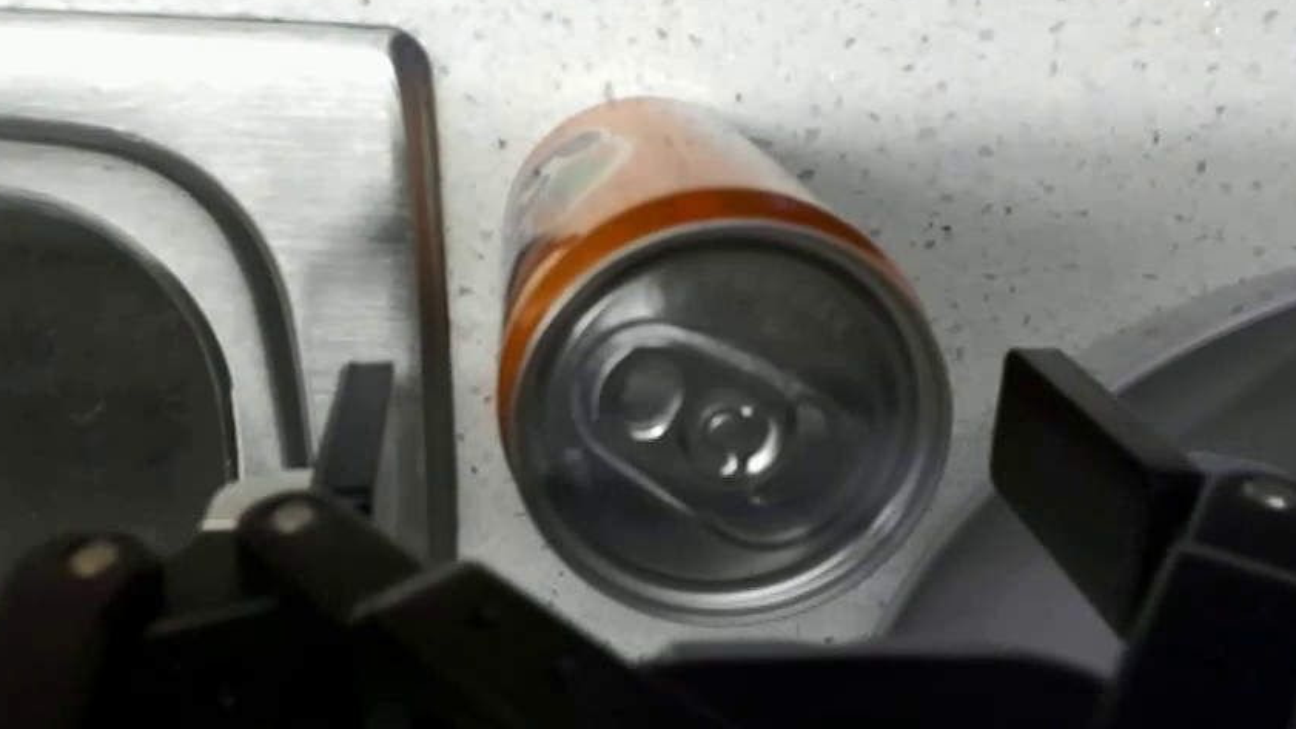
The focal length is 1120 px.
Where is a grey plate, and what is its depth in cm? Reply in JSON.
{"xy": [1287, 373], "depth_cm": 23.8}
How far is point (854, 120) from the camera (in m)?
0.230
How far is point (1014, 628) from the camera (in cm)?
25.7
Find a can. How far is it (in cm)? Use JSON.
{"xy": [718, 361], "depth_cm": 13.8}
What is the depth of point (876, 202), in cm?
23.5
